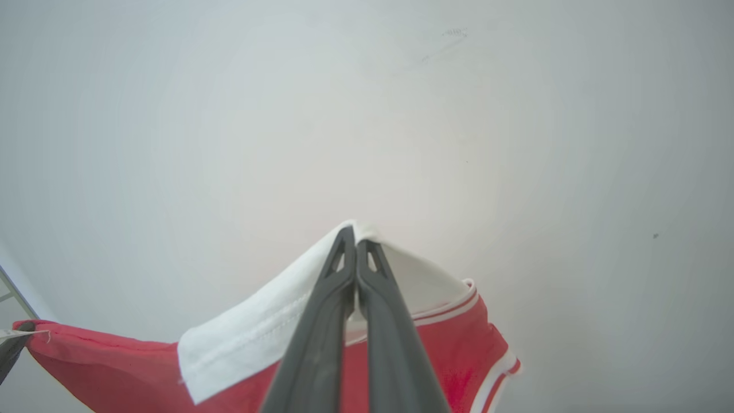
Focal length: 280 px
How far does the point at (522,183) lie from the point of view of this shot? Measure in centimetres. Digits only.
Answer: 32.4
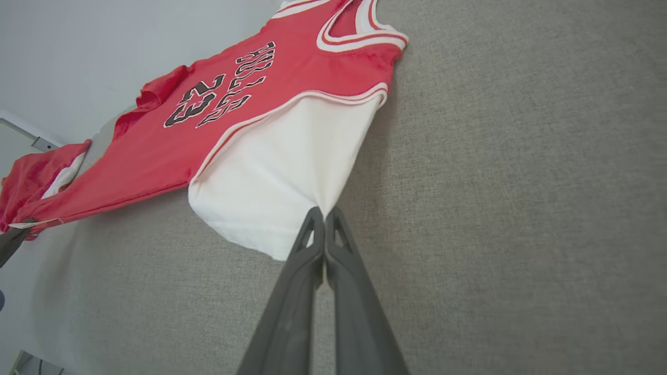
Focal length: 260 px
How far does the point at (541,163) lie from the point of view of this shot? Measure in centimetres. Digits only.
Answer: 12.1
